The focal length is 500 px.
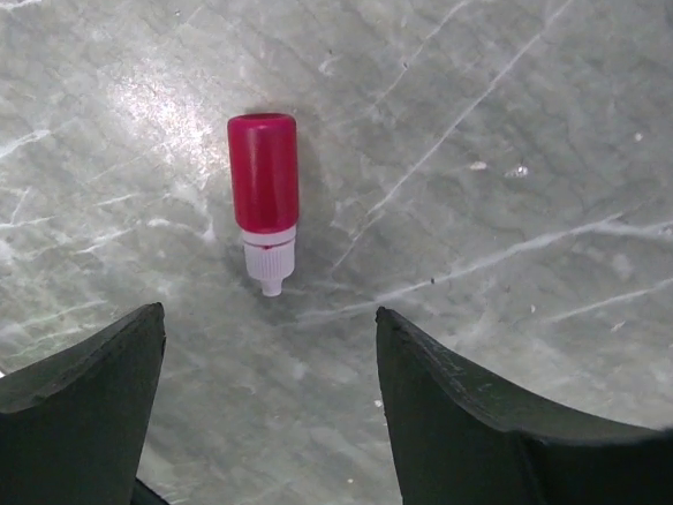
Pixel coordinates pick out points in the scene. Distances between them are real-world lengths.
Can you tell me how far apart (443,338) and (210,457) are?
116mm

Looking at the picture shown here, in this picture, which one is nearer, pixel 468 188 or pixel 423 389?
pixel 423 389

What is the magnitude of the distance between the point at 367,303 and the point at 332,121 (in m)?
0.066

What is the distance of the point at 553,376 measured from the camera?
190 millimetres

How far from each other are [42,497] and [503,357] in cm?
15.8

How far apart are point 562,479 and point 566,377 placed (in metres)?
0.153

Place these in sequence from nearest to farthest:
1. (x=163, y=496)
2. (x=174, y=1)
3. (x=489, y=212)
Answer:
1. (x=174, y=1)
2. (x=489, y=212)
3. (x=163, y=496)

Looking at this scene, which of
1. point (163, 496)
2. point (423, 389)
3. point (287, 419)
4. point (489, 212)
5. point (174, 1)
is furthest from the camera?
point (163, 496)

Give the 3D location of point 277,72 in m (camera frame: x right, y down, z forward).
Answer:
(-0.018, -0.055, 0.152)

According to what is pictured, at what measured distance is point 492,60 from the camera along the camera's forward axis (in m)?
0.149

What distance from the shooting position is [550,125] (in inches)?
6.12

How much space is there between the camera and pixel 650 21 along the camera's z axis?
0.472 ft

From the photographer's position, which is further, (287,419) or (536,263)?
(287,419)

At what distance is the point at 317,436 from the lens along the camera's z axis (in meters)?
0.208

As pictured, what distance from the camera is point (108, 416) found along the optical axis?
0.098m

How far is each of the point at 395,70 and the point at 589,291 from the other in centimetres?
9.9

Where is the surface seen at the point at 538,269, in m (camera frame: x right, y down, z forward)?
(0.068, 0.006, 0.174)

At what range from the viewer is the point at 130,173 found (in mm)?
167

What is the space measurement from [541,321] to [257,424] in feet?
0.389

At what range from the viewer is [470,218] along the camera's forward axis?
0.551 ft

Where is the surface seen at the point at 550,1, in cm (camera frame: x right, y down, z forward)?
(5.8, -6.9, 14.2)

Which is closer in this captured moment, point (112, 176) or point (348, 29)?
point (348, 29)

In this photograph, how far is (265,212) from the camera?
0.151 meters
